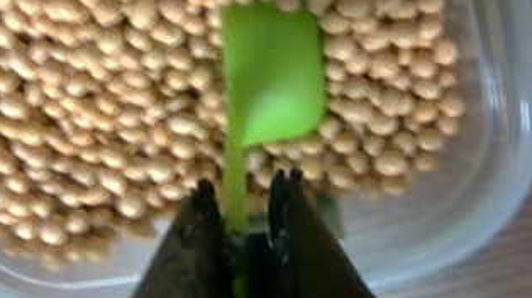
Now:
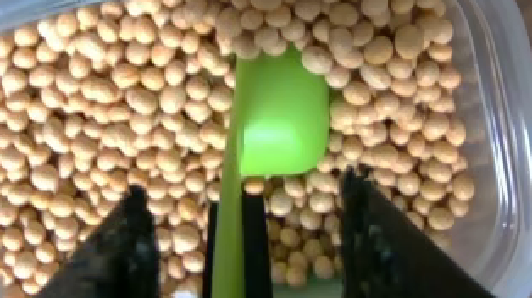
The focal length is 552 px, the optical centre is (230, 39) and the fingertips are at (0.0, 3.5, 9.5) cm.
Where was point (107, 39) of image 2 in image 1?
out of view
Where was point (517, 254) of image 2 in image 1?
[503, 169]
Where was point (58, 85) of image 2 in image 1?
[20, 6]
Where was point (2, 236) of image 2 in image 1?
out of view
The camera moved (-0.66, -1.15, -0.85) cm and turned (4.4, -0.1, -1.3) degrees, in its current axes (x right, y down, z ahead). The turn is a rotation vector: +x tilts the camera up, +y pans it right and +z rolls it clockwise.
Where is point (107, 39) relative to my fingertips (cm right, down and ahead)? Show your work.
Match in image 1: out of view, so can't triangulate
Depth by eye ~ 14.0 cm
Right of the camera = (x - centre x) * depth / focal length = (107 - 230) * 14.0 / 552 = -3.1 cm
Down from the camera = (y - centre y) * depth / focal length = (39 - 39) * 14.0 / 552 = 0.0 cm
From the fingertips = (right, down, depth) - fingertips = (-3.1, 0.0, 14.0) - (0.0, 3.5, 9.5) = (-3.1, -3.5, 4.5) cm
Would closing now pinch that exact spot? no
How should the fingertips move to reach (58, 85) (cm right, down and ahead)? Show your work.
Match in image 1: (20, 6)
Lens distortion: small
Corrected for the turn = (20, 6) rotated by (-4.4, 0.1, 1.3) degrees = (22, 44)
Shift in y = 44 - 85 = -41 px
Pixels from centre = 44 - 39 = 5 px
Depth = (focal length * move down - pixels from centre * move ahead) / shift = (552 * (-1.15) - 5 * (-0.85)) / (-41) = (-634.8 - (-4.25)) / (-41) = -630.55 / (-41) = 15.4 cm
Right of the camera = (x - centre x) * depth / focal length = (58 - 230) * 15.4 / 552 = -4.8 cm
Down from the camera = (y - centre y) * depth / focal length = (85 - 39) * 15.4 / 552 = 1.3 cm
From the fingertips = (right, down, depth) - fingertips = (-4.8, 1.3, 15.4) - (0.0, 3.5, 9.5) = (-4.8, -2.2, 5.9) cm
Would closing now pinch that exact spot? no
